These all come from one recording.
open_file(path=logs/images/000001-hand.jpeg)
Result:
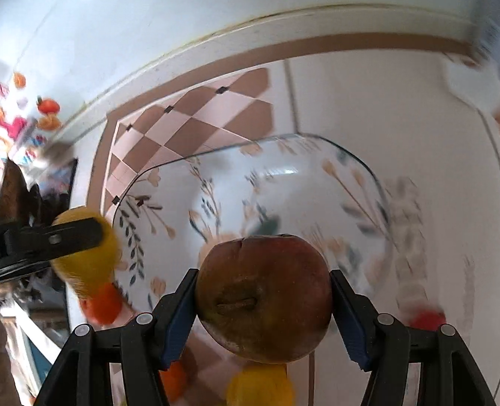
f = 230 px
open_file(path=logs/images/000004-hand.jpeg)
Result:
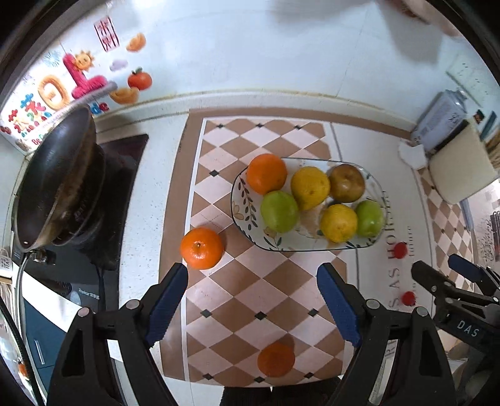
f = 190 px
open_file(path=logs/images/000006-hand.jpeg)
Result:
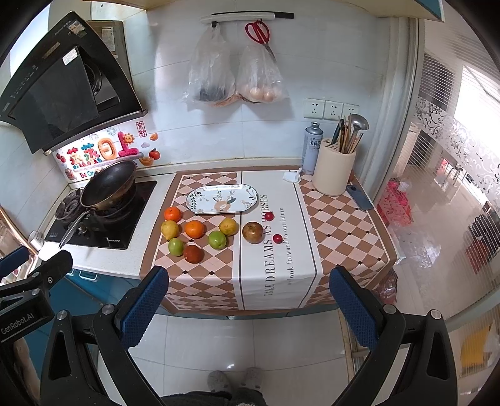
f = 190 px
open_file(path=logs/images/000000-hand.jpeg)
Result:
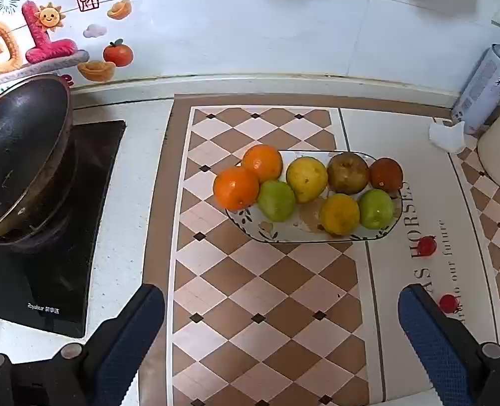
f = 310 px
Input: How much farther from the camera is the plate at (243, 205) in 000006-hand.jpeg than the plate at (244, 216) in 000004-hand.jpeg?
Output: 16.9 in.
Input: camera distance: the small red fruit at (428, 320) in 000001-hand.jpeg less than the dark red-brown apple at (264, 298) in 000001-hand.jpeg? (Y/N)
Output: N.
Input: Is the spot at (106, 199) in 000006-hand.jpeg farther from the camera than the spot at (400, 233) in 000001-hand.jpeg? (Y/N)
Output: Y.
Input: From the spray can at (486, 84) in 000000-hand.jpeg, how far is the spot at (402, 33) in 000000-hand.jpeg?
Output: 8.1 in.
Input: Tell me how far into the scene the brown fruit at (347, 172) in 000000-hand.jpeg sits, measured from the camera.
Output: 16.7 in.
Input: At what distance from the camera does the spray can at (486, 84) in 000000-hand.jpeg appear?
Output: 17.2 in.
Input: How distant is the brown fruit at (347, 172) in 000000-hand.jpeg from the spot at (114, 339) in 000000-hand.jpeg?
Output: 15.7 in.
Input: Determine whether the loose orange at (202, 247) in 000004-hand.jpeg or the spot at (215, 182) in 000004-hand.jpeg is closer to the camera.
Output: The loose orange at (202, 247) in 000004-hand.jpeg.
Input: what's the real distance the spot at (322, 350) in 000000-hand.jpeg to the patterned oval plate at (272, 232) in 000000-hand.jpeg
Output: 7.2 in.
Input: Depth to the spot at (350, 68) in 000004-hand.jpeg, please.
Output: 10.8 in.
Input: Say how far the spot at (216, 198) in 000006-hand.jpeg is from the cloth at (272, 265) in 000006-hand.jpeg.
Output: 14.1 in.
